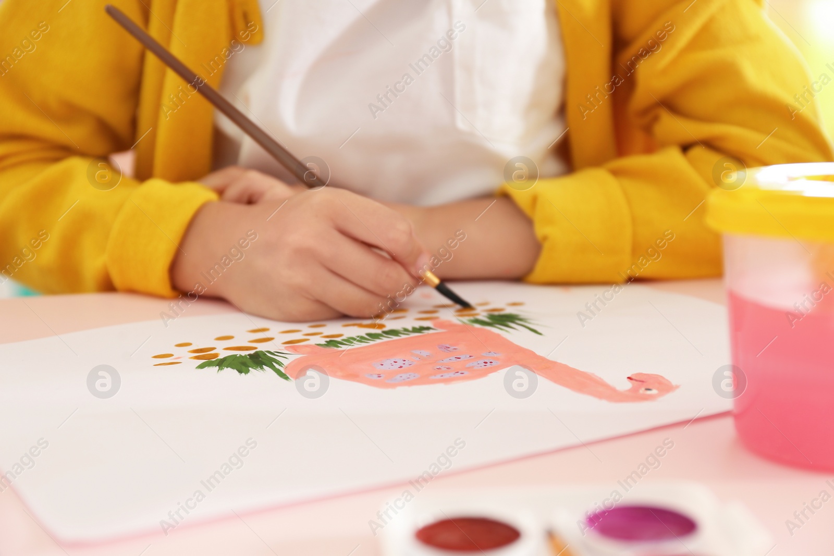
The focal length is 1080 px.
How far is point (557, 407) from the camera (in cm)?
33.5
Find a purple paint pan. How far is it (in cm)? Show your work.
Pixel: (640, 524)
Opposite edges: (587, 522), (697, 526)
Size in pixels = √((697 - 587)² + (526 - 522)²) = 110 px
Real size ≈ 2.7 cm
Distance = focal length · real size / size in pixels = 1080 · 2.7 / 110 = 26.5 cm
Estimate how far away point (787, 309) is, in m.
0.293
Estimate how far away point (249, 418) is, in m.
0.327
